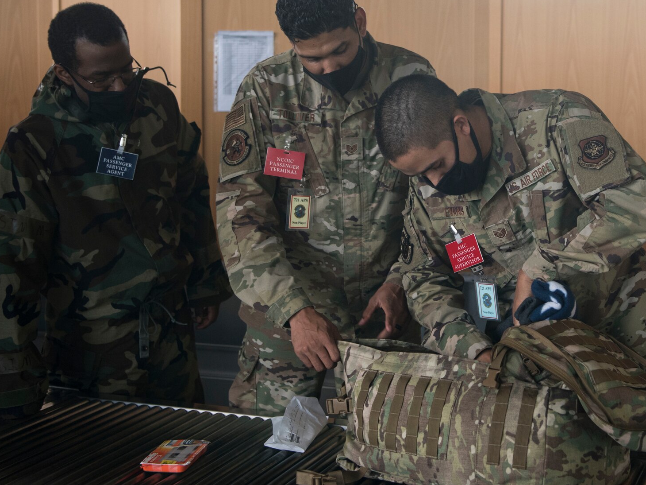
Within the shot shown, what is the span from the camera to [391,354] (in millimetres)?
1209

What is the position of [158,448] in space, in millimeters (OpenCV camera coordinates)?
(-297, 372, 1294)

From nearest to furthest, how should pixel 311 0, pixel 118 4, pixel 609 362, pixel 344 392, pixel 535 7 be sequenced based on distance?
pixel 609 362 → pixel 344 392 → pixel 311 0 → pixel 535 7 → pixel 118 4

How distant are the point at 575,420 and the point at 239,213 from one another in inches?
37.5

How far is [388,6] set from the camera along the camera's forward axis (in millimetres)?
3078

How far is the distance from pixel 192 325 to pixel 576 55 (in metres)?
1.83

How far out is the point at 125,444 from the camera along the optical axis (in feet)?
4.42

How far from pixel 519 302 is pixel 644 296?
1.07 feet

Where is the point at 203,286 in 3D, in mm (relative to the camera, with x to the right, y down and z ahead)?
(-351, 131, 2117)

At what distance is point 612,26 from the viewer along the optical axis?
2765mm

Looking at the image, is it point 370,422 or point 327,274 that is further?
point 327,274

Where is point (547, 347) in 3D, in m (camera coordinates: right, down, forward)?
(0.33, 0.15, 1.05)

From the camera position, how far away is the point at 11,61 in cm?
376

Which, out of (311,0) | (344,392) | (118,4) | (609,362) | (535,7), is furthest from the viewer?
(118,4)

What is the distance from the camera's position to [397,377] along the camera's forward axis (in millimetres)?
1167

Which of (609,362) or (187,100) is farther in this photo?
(187,100)

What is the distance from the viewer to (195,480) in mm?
1179

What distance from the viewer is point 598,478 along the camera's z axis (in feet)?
3.35

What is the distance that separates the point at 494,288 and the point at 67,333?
1098mm

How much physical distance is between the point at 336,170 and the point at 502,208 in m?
0.43

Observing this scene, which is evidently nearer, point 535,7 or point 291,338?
point 291,338

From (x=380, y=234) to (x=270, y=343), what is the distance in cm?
40

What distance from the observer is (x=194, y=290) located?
212 cm
